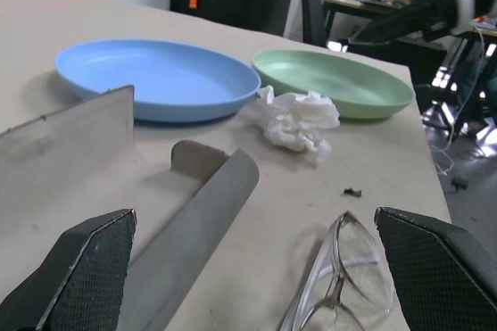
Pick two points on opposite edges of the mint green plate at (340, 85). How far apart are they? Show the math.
Actual size ≈ 18.1 cm
Edges: (253, 58), (404, 106)
Size in the image = √((404 − 253)² + (106 − 58)²) = 158 px
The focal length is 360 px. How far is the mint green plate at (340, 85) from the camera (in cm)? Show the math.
Depth = focal length × actual size / size in the image = 360 × 18.1 / 158 = 41.2 cm
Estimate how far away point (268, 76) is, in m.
0.36
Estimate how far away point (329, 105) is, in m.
0.28
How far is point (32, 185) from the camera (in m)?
0.17
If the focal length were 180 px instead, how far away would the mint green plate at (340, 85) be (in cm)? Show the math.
Depth = focal length × actual size / size in the image = 180 × 18.1 / 158 = 20.6 cm
